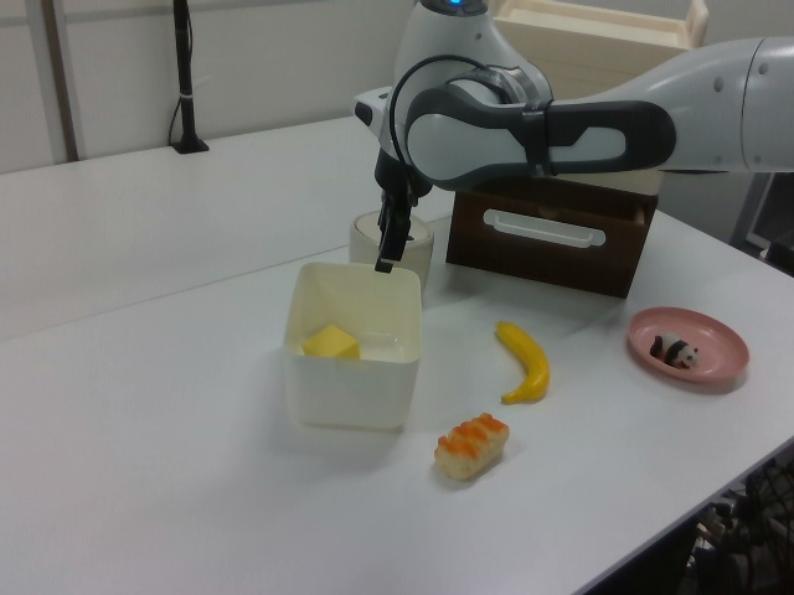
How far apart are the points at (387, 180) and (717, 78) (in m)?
0.398
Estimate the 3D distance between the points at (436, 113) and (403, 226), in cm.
21.7
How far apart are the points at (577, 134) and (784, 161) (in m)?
0.164
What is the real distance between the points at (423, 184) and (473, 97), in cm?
20.4
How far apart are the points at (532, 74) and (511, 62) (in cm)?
2.6
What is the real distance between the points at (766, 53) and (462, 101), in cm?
25.1
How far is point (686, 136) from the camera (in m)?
0.621
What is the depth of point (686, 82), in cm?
61.5
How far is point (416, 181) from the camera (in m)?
0.891
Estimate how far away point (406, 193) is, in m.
0.902
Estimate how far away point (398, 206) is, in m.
0.916
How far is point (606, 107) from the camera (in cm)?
63.0
